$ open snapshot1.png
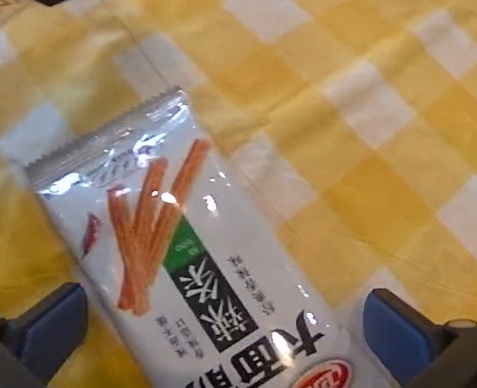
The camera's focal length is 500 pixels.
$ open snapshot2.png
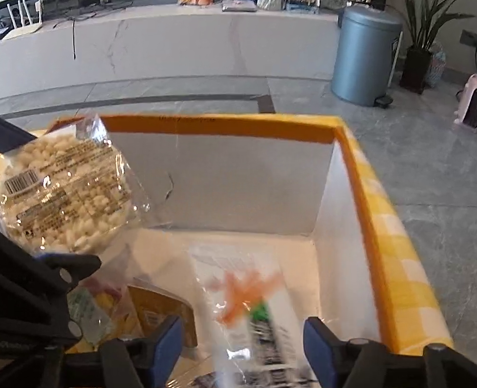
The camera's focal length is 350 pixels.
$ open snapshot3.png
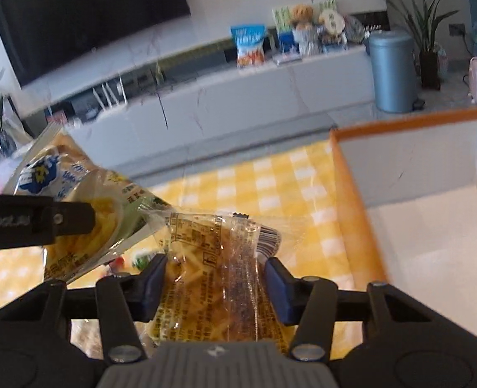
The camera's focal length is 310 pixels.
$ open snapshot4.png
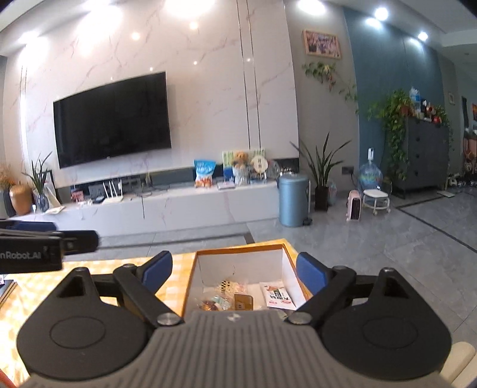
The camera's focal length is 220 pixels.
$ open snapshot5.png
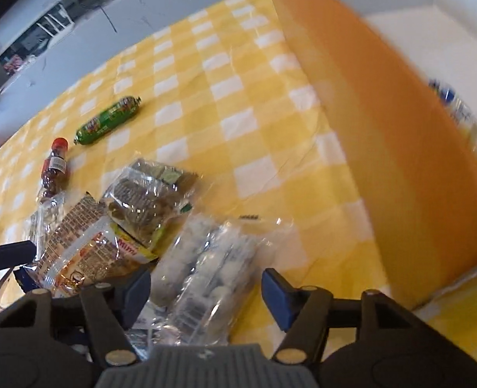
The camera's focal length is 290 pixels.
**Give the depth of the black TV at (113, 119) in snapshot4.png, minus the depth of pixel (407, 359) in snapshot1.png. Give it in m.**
1.53 meters.

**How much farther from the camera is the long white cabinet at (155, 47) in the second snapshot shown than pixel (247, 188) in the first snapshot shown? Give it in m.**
1.25 meters.

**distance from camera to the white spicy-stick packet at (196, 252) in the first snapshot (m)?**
About 0.15 meters.

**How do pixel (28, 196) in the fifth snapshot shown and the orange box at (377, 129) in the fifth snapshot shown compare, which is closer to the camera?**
The orange box at (377, 129) in the fifth snapshot shown.

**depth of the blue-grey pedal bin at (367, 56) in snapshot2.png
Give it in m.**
About 1.27 meters.

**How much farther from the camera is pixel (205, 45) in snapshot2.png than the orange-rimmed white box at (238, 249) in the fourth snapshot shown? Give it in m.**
0.93 meters.

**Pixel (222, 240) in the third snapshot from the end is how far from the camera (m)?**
About 0.13 meters.

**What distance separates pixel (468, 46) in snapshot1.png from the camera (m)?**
About 0.21 meters.

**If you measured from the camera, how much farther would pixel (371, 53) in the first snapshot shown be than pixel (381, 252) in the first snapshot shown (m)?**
About 0.03 meters.

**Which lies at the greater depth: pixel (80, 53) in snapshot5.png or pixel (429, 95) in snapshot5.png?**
Pixel (80, 53) in snapshot5.png.

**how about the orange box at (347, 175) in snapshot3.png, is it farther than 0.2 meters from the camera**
Yes.

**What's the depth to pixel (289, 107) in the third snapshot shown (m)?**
About 1.60 meters.

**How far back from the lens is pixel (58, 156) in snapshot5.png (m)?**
About 0.28 meters.

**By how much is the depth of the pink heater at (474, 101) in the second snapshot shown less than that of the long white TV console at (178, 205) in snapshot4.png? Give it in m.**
0.53 meters.

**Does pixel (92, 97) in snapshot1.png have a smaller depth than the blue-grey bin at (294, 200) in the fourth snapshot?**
Yes.

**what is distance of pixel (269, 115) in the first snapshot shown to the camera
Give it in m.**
About 0.19 meters.

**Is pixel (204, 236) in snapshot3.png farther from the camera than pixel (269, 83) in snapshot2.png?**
No.

